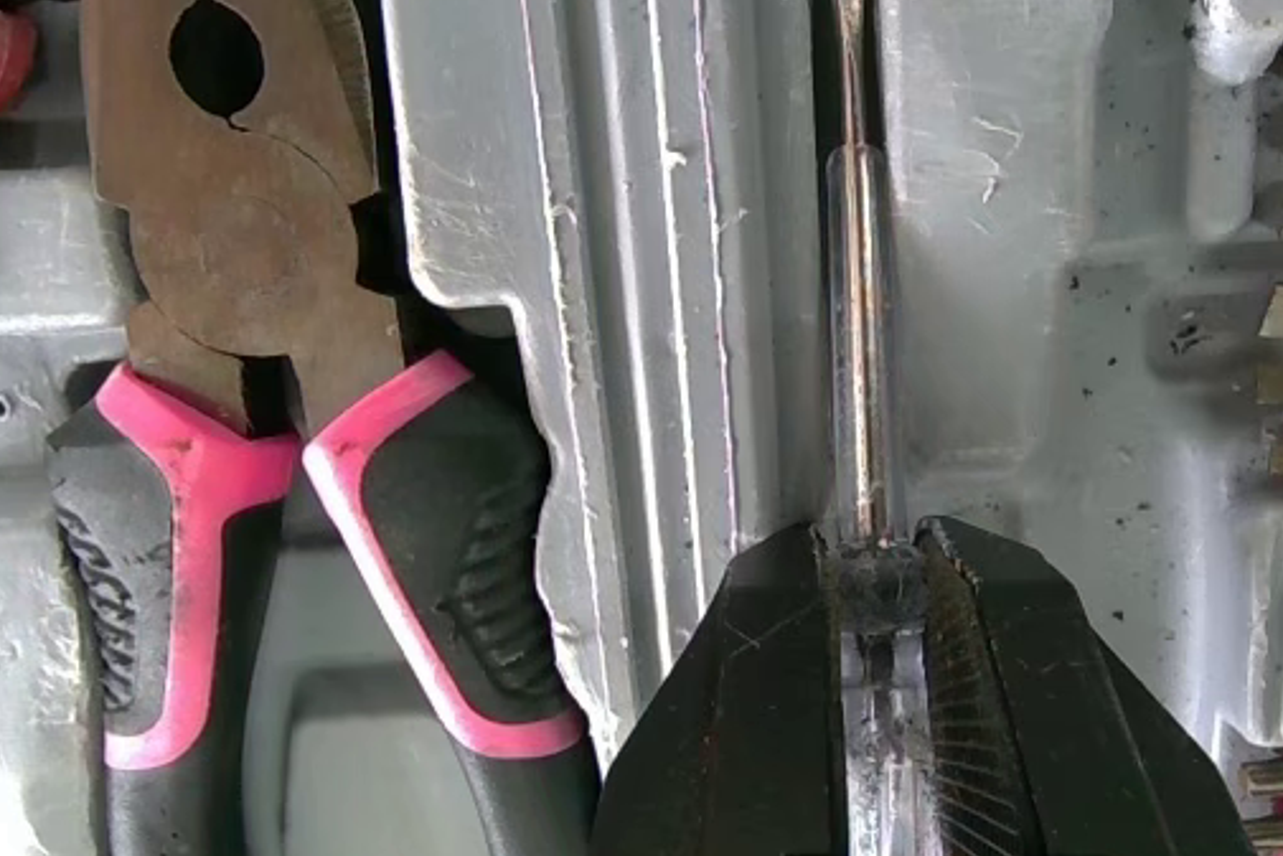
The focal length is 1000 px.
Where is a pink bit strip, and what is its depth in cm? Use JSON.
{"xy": [217, 476], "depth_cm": 9.7}
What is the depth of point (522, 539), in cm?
10.3
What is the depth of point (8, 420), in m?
0.104
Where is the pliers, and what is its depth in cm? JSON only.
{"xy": [229, 110], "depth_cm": 9.1}
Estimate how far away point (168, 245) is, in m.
0.093
